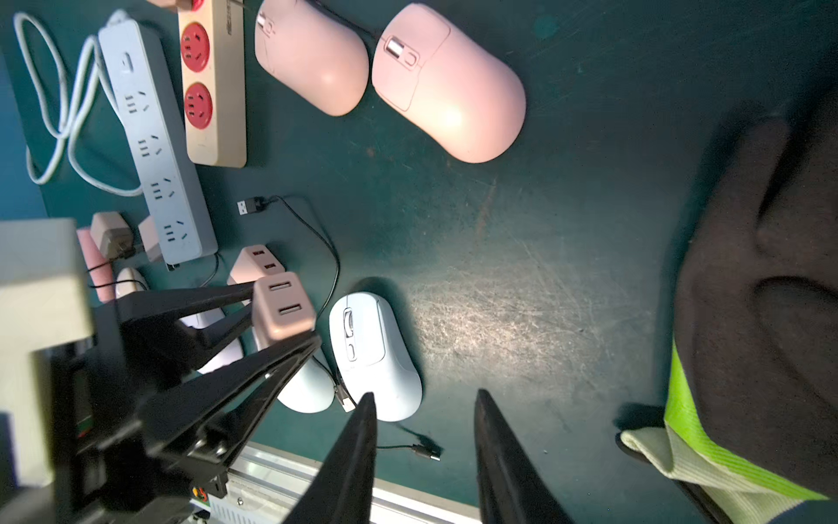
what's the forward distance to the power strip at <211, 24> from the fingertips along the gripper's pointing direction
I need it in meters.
Around 0.234 m.
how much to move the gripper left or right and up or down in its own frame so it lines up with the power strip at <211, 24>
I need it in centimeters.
18.1 cm left, 13.4 cm up.
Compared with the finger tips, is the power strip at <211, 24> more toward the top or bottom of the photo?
Top.
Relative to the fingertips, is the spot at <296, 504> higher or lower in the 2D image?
Lower.
